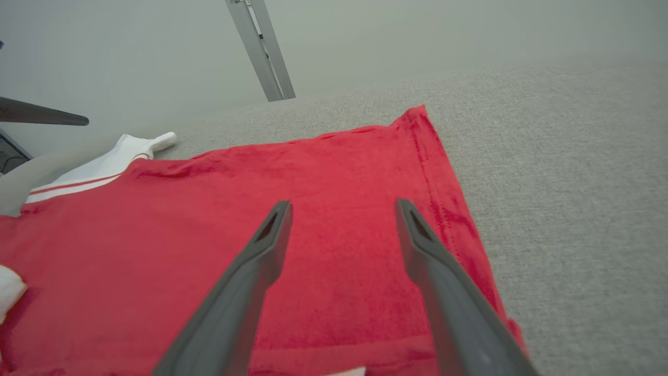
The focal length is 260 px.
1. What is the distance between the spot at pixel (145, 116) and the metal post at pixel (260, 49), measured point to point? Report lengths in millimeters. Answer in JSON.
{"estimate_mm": 421}
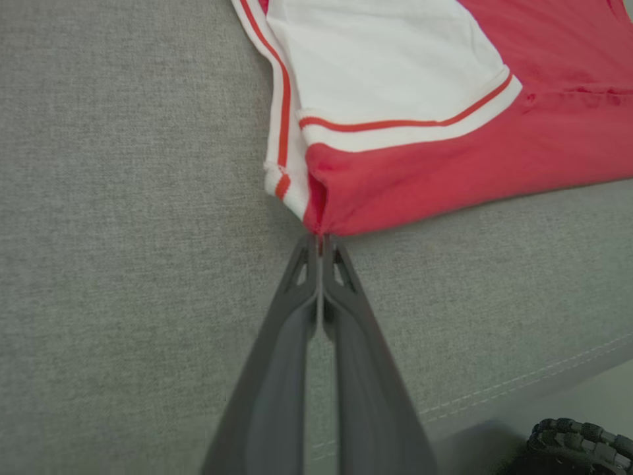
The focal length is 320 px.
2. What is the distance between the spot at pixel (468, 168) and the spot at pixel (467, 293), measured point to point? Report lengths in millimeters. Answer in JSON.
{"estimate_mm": 66}
